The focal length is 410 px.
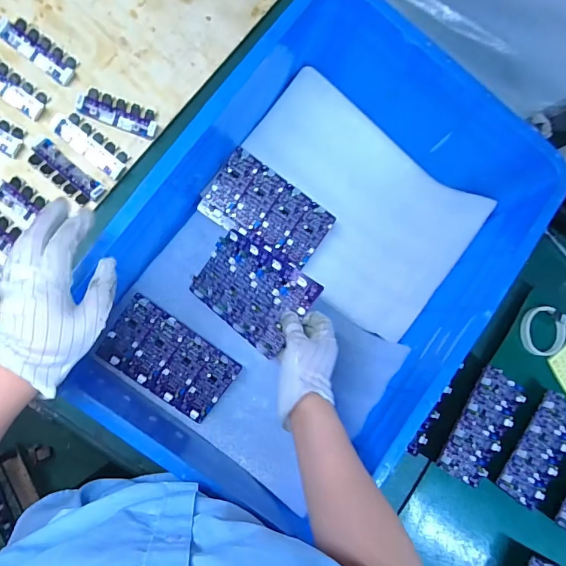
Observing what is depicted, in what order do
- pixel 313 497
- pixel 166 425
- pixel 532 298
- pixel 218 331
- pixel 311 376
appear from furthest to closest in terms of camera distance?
pixel 532 298, pixel 218 331, pixel 166 425, pixel 311 376, pixel 313 497

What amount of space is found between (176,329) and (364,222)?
1.180 ft

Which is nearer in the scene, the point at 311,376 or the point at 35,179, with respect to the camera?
the point at 311,376

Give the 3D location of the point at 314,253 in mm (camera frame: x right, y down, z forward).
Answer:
(49, -44, 707)

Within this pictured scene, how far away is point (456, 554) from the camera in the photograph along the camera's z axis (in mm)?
709

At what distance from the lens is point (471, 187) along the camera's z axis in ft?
2.36

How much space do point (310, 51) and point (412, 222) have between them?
0.31 metres

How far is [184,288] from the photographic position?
0.66 meters

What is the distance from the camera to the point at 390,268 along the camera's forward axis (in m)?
0.70

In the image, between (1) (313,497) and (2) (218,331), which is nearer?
(1) (313,497)

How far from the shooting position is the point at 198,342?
600 mm

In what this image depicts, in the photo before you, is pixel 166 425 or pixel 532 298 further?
pixel 532 298

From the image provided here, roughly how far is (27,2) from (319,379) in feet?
2.42

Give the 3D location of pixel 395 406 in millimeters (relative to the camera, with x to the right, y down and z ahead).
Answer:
(144, 165, 543)

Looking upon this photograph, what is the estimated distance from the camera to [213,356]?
60.4 centimetres

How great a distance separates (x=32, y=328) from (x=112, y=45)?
565mm

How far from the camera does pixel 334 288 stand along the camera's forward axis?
27.41 inches

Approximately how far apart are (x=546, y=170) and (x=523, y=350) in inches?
13.20

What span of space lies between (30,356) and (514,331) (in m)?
0.78

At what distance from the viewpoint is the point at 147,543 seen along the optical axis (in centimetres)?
26.5

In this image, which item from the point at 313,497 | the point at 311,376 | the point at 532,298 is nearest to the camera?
the point at 313,497

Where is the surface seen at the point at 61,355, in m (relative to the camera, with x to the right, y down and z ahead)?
(-0.185, 0.061, 0.325)

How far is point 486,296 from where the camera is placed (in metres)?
0.57
